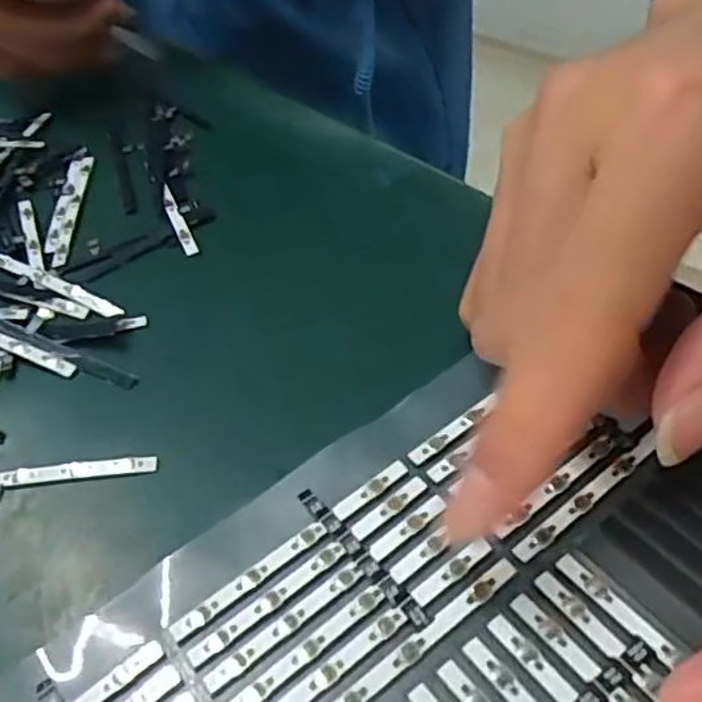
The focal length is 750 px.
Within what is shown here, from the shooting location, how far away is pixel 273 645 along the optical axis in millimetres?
145

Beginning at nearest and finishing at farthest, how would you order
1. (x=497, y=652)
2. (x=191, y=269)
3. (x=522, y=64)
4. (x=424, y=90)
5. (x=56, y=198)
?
1. (x=497, y=652)
2. (x=191, y=269)
3. (x=56, y=198)
4. (x=424, y=90)
5. (x=522, y=64)

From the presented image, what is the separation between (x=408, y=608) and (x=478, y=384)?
60mm

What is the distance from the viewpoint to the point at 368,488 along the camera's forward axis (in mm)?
168

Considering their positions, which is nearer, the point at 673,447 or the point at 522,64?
the point at 673,447

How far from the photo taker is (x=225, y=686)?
0.141 m

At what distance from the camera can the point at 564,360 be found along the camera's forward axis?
13.1 cm

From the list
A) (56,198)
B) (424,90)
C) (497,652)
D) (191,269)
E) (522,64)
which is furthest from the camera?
(522,64)

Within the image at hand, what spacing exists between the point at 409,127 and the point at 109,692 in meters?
0.439

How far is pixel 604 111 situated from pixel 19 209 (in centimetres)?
19.4

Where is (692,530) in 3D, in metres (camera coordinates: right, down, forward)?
(0.071, 0.037, 0.155)

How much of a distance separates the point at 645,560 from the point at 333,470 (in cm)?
6.9

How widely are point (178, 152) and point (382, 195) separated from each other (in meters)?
0.084

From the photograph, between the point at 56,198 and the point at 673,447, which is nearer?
the point at 673,447

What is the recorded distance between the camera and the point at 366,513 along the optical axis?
0.164m

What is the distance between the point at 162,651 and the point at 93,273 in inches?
5.03

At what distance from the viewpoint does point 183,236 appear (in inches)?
9.45

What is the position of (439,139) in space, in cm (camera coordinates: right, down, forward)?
(6.5, -15.5, 54.9)

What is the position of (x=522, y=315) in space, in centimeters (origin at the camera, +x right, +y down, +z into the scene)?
(3.4, -0.7, 14.8)

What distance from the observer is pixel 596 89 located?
0.154m

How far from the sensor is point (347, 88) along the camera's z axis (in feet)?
1.626

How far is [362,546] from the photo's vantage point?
0.158m

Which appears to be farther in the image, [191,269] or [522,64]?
[522,64]
